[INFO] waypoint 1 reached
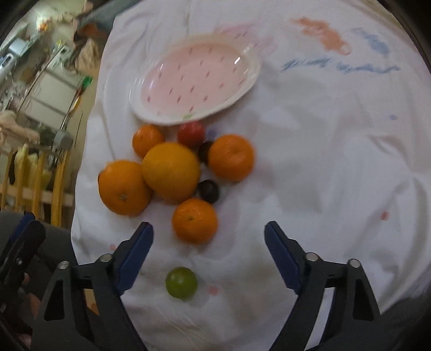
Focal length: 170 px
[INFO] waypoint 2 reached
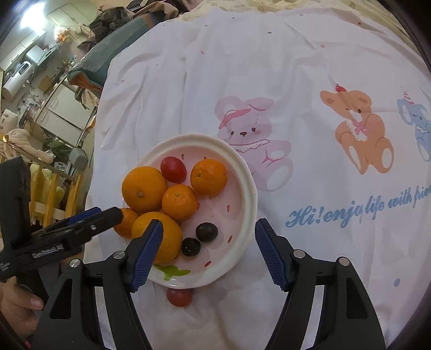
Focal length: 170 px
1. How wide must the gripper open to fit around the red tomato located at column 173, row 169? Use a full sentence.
The real width of the red tomato located at column 173, row 169 is roughly 0.041 m.
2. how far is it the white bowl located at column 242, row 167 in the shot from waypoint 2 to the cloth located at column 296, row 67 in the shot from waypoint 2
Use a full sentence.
Measured point to point, the white bowl located at column 242, row 167 in the shot from waypoint 2 and the cloth located at column 296, row 67 in the shot from waypoint 2 are 0.204 m apart.
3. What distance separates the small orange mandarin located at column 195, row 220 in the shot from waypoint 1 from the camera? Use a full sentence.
Along the camera's viewing axis, the small orange mandarin located at column 195, row 220 in the shot from waypoint 1 is 0.137 m out.
